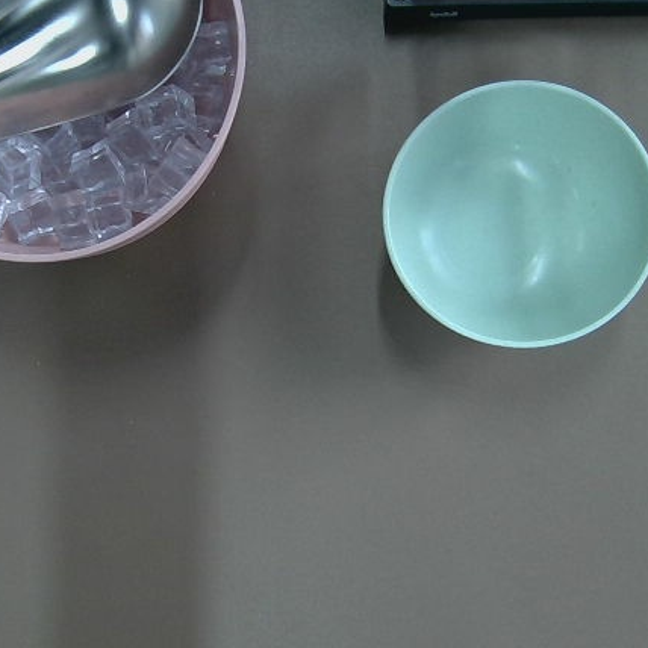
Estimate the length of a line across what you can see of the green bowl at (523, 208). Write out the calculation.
True span ~ 13.7 cm
Edges: (523, 81), (523, 347)
Span in the image = 347 - 81 = 266 px
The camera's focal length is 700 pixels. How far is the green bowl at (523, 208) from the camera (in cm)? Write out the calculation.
Distance = focal length * true span / span in the image = 700 * 13.7 / 266 = 36.1 cm
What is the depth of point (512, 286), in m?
0.398
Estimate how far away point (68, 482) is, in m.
0.424
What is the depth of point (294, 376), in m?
0.416
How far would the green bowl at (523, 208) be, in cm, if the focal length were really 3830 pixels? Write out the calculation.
Distance = focal length * true span / span in the image = 3830 * 13.7 / 266 = 197.3 cm
